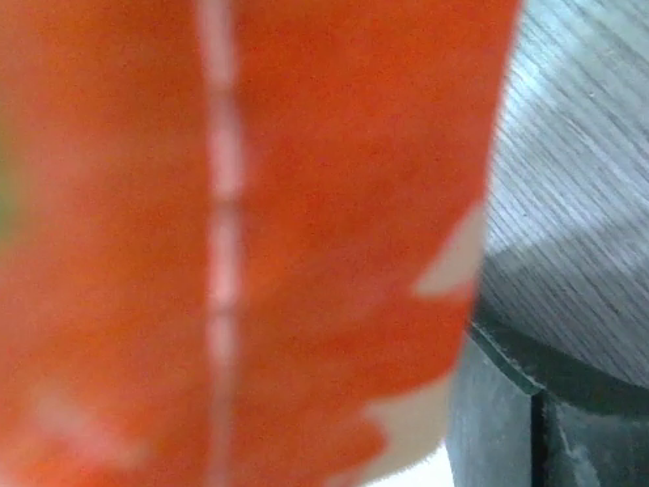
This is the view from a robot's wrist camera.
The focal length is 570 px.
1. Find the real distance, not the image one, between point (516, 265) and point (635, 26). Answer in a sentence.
Measured in 3D, the distance from point (516, 265) to point (635, 26) is 55 millimeters.
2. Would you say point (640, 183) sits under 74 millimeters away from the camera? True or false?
false
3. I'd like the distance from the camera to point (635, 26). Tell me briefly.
The photo places point (635, 26) at a depth of 86 millimeters.
